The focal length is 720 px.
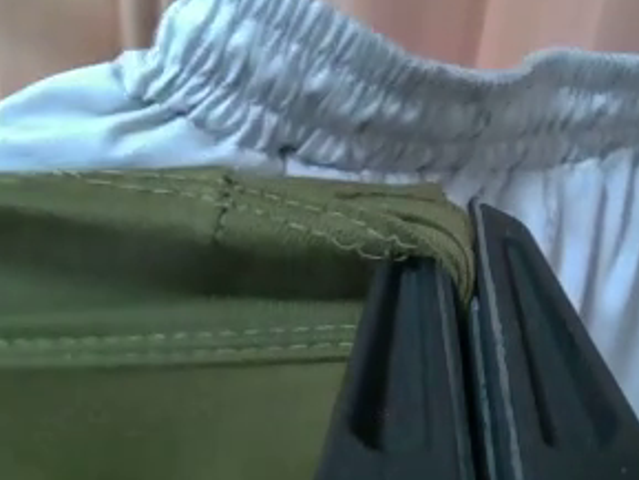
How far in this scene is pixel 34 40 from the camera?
0.656 meters

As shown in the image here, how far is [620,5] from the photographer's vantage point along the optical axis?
46.2 cm

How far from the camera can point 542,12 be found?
1.586 feet

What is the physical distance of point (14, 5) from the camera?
2.128 ft

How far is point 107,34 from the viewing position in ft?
2.104
